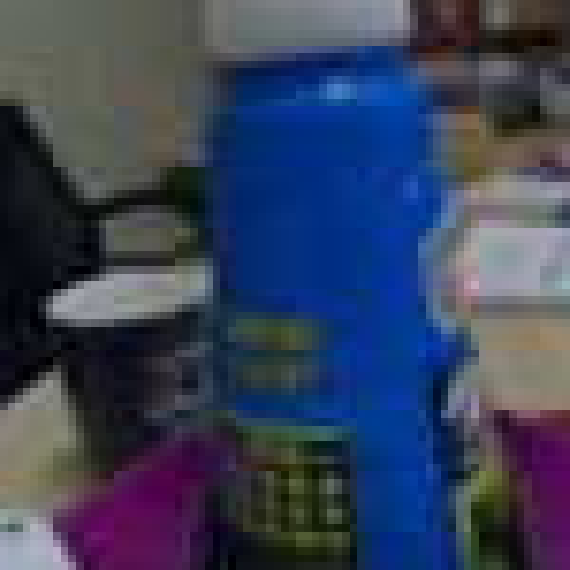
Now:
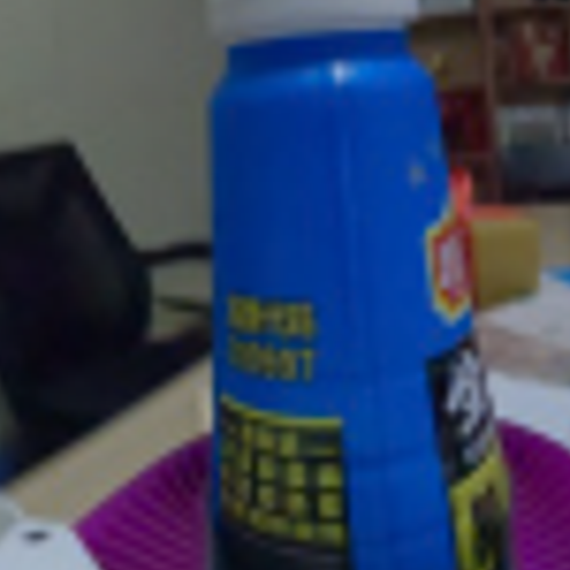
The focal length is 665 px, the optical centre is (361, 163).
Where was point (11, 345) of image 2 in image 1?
out of view
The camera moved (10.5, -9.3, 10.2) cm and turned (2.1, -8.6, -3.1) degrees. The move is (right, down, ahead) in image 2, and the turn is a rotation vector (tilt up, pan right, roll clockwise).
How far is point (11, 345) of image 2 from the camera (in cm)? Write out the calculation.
Match in image 1: out of view, so can't triangulate
Estimated depth ~ 123.8 cm
